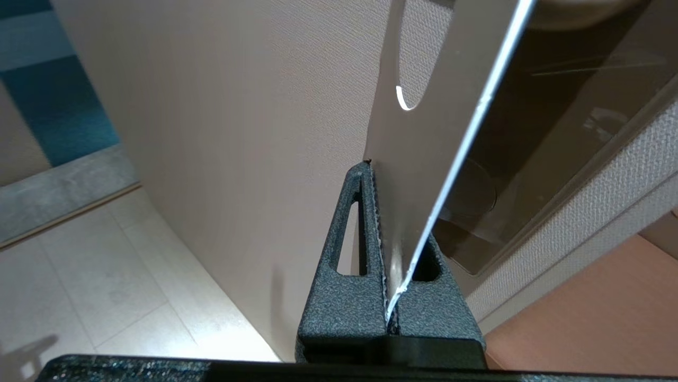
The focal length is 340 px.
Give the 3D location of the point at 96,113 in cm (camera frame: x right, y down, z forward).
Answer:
(-105.8, -33.9, 147.8)

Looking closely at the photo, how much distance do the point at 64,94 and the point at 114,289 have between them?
1.087m

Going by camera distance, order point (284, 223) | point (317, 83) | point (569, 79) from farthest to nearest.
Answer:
point (284, 223)
point (317, 83)
point (569, 79)

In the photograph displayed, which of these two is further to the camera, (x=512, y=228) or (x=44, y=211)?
(x=44, y=211)

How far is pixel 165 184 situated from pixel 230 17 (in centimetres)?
65.7

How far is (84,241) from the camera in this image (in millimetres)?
1090

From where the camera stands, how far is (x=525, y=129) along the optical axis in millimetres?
135

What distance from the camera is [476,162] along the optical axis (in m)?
0.158

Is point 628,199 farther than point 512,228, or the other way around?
point 512,228

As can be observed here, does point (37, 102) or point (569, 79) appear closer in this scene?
point (569, 79)

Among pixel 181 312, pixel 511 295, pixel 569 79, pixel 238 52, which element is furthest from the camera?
pixel 181 312

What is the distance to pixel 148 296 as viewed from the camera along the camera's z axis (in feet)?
3.292

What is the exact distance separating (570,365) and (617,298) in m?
0.168

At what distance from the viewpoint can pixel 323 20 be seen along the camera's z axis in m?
0.202

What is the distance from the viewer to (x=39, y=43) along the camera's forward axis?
5.864ft

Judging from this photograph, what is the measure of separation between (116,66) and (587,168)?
0.695 meters

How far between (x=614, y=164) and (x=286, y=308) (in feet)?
1.874

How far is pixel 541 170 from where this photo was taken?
0.452ft

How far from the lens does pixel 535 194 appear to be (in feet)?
0.472

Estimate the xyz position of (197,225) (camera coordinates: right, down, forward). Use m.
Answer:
(-0.332, 0.079, 0.798)

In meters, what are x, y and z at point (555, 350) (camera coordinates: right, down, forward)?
(0.323, 0.239, 0.512)

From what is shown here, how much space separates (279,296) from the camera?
1.988ft

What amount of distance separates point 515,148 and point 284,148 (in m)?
0.215
